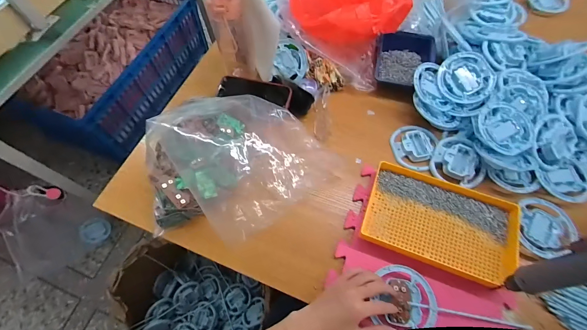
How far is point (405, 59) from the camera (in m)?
0.639
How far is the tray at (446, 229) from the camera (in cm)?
51.1
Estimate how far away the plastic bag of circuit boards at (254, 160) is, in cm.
53.6
